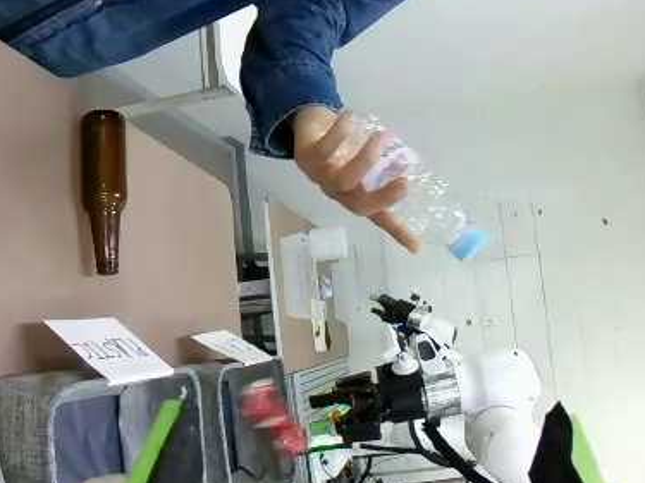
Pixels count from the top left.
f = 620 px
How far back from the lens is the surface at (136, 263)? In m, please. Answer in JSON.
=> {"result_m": 0.808}
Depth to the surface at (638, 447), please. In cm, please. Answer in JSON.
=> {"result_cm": 310.5}
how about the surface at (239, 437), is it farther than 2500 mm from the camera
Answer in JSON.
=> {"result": false}
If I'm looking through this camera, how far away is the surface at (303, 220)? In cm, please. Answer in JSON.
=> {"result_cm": 234.0}
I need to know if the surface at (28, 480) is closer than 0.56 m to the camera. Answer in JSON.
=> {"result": true}
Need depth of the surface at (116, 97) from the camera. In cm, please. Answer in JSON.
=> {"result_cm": 247.5}
